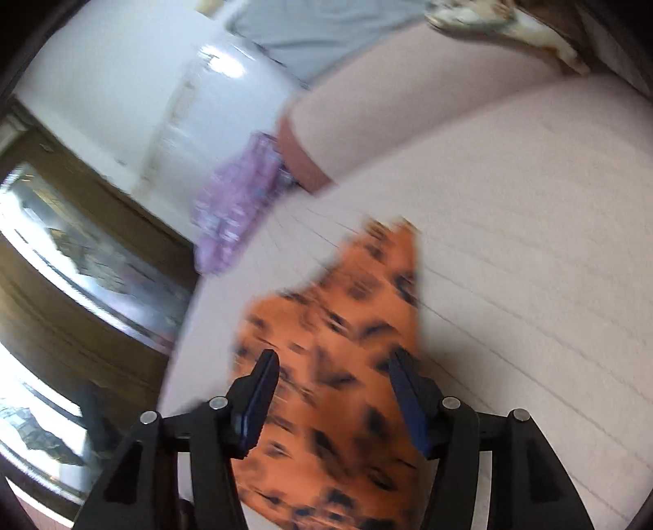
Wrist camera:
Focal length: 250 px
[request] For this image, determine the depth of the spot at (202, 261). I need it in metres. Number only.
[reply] 0.714
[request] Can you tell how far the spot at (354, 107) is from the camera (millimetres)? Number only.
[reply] 410
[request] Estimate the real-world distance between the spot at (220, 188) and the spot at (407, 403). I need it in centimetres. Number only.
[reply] 86.0
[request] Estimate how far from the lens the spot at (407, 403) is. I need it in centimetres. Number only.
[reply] 8.3
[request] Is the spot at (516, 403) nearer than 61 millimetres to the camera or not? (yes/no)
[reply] no
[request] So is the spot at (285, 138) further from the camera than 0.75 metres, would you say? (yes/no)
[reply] no
